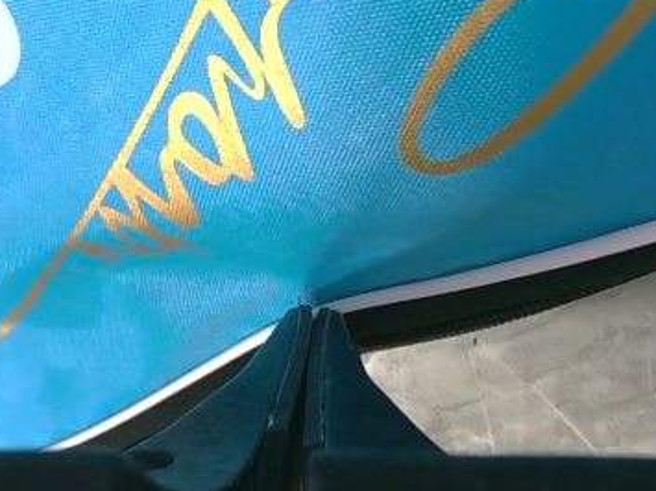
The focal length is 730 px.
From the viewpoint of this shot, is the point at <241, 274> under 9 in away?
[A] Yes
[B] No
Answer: A
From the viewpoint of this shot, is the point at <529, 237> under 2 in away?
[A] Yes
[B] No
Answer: B
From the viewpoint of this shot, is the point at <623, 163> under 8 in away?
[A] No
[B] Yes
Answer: B
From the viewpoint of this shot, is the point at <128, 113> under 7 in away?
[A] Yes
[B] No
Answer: A
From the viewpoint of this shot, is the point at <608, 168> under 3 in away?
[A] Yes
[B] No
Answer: B
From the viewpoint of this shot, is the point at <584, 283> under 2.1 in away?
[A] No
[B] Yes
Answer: A
